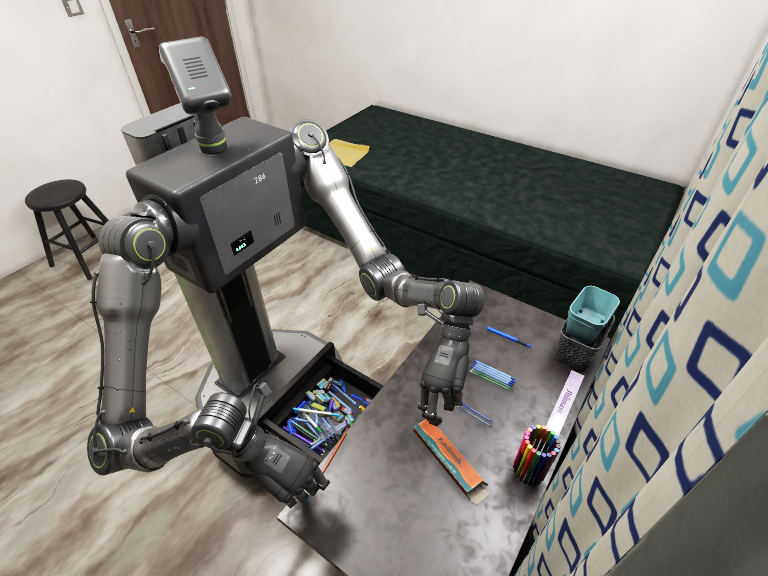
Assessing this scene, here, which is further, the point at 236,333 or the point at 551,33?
the point at 551,33

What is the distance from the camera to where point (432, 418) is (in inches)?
37.20

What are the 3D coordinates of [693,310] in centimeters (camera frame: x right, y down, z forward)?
(23.4, 1.7, 34.4)

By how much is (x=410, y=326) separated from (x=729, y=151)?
5.895 feet

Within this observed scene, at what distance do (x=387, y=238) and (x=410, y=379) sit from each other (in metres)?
1.408

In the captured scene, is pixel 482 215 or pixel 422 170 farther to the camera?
pixel 422 170

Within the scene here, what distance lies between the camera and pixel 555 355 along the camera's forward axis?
4.048 feet

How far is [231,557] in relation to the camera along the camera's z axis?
5.140ft

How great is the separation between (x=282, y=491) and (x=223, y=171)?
2.221 feet

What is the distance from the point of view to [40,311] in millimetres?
2439

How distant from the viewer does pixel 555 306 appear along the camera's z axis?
2.107m

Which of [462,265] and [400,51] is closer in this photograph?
[462,265]

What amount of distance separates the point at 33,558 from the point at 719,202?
2.156 m

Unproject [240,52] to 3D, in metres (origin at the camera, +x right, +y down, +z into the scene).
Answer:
(-1.053, -1.729, 3.345)

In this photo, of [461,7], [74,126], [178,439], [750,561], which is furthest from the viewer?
[74,126]

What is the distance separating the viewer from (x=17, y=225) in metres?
2.599

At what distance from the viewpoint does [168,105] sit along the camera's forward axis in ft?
10.056

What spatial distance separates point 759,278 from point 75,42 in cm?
321.8

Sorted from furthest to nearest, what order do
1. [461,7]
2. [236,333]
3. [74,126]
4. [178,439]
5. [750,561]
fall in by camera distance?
[74,126] → [461,7] → [236,333] → [178,439] → [750,561]

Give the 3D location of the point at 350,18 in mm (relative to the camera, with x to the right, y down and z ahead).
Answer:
(-211, -1695, 2866)

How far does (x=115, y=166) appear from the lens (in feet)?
9.607

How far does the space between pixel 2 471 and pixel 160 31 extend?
2547 mm

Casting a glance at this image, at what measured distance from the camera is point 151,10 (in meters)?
2.749
